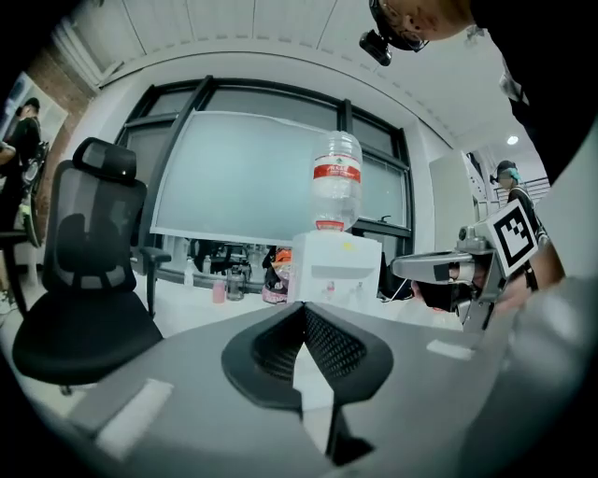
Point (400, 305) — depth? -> 96.1 cm
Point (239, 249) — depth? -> 112.3 cm
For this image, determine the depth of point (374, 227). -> 124.7 cm
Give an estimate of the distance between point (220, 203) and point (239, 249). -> 40.7 cm
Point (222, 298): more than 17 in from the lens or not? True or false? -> True
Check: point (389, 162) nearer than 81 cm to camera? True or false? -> False
